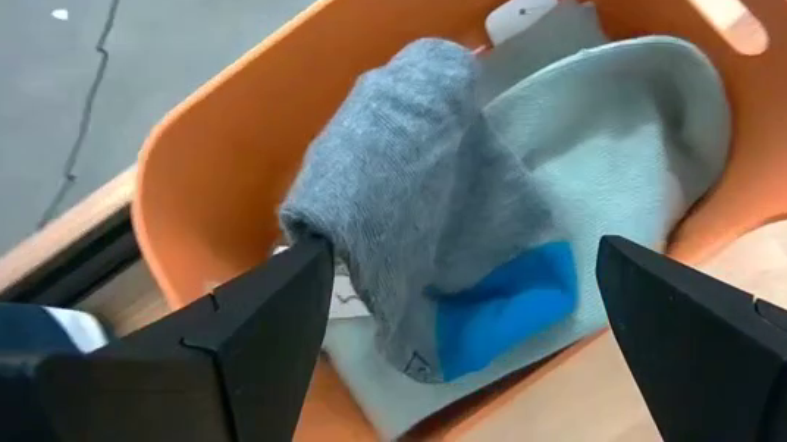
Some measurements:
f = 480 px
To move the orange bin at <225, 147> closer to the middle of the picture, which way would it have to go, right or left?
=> Right.
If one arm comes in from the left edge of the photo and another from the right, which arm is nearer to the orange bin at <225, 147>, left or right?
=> Left.
